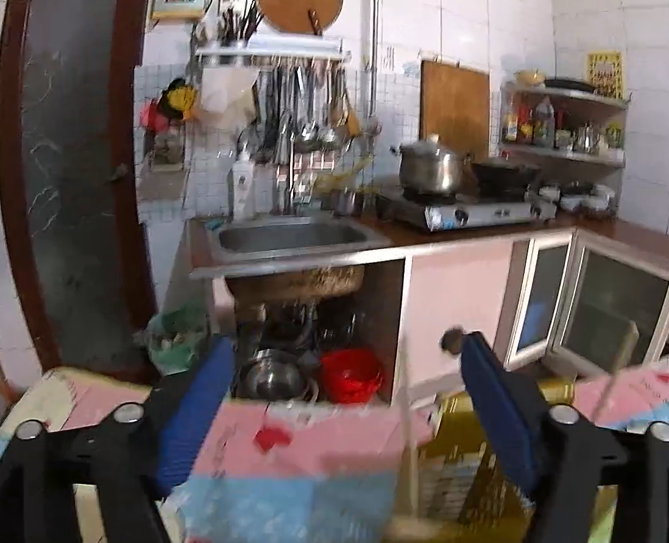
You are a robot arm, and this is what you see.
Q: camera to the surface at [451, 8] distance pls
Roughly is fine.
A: 1.4 m from the camera.
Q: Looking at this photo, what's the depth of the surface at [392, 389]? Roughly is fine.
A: 1.3 m or so.
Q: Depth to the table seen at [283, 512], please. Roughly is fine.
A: Close to 0.3 m.
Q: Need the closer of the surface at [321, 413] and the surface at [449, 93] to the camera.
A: The surface at [321, 413], I think.
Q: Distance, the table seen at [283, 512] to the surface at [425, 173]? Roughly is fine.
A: About 1.2 m, straight-line.
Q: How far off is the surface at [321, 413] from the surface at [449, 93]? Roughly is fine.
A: Best guess: 1.6 m.
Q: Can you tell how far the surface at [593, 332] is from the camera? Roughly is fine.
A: Roughly 1.4 m.
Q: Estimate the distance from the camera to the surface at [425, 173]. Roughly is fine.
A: Depth: 1.3 m.
